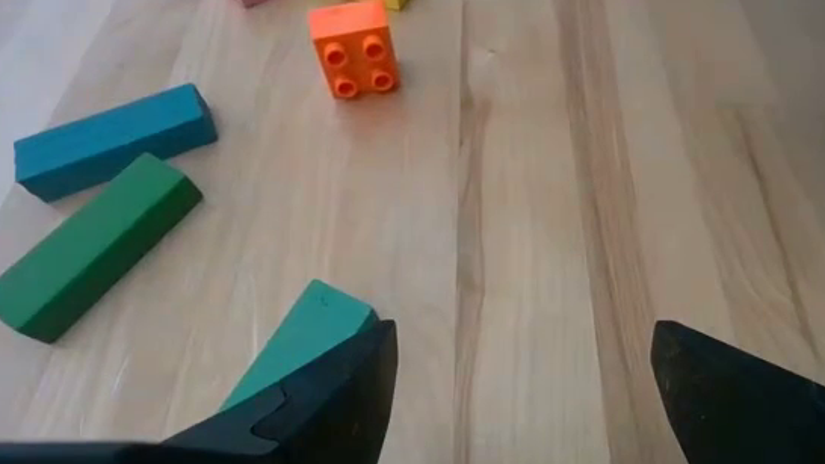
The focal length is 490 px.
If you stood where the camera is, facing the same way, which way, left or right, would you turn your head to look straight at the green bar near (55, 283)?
Left.
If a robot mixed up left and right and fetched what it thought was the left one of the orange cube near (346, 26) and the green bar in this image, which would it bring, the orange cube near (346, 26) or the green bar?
The orange cube.
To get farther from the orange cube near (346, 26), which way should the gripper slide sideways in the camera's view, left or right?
Right.
